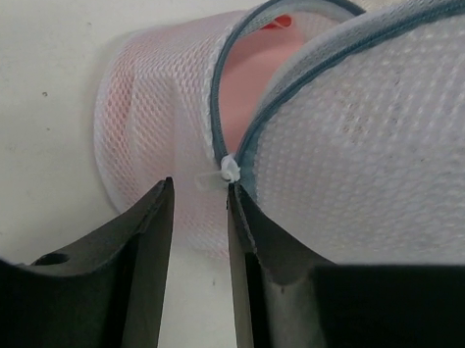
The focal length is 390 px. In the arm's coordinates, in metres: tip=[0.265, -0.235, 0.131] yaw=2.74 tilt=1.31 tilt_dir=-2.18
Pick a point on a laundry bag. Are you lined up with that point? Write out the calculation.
Laundry bag: pixel (381, 146)
Where the gripper would land if lowered vertically: (86, 225)
Offset right in the picture ≈ 0.029 m
Offset up in the picture ≈ 0.008 m
Picture right, in the arm's axes = (cos(yaw), sin(yaw)) = (cos(2.74), sin(2.74)) = (-0.920, 0.391)
Picture up, in the arm's axes = (-sin(yaw), cos(yaw)) = (-0.391, -0.920)
Move = offset right * picture right + offset up * picture up = 0.029 * (-0.920, 0.391) + 0.008 * (-0.391, -0.920) = (-0.030, 0.004) m
Target = tip + move = (0.265, -0.235) + (-0.030, 0.004) = (0.235, -0.231) m
Distance to move = sqrt((-0.030)^2 + 0.004^2) = 0.030 m
Lined up (within 0.02 m)? 0.030 >= 0.02, so no
